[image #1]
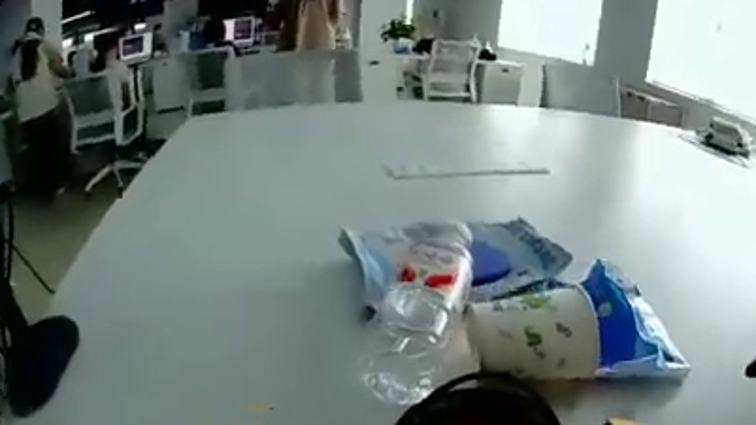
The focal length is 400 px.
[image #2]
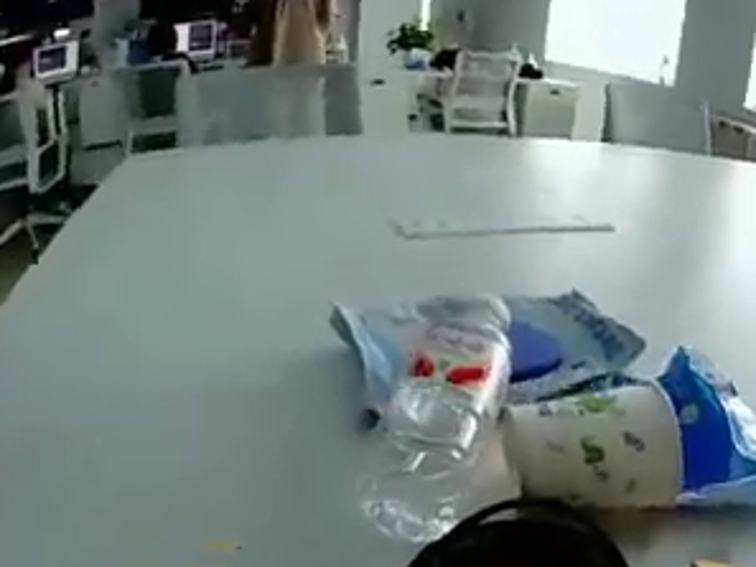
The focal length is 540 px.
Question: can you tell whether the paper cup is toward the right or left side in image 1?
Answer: right

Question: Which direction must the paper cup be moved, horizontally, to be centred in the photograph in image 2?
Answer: left

